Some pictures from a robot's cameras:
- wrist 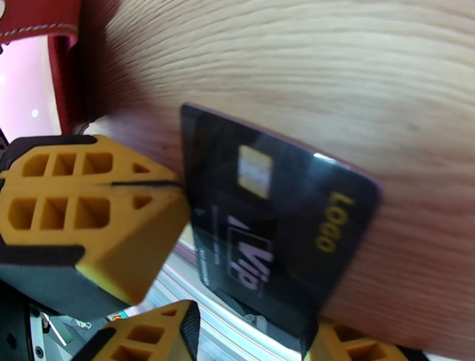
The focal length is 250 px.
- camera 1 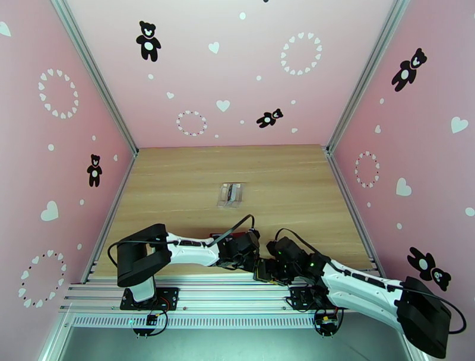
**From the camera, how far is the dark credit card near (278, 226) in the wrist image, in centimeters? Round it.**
6 centimeters

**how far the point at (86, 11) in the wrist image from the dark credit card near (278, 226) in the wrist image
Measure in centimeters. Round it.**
14 centimeters

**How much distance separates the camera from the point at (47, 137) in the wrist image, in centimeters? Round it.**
7 centimeters

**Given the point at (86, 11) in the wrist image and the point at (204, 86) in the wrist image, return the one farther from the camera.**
the point at (86, 11) in the wrist image

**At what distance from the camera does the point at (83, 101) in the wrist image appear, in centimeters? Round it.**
13 centimeters

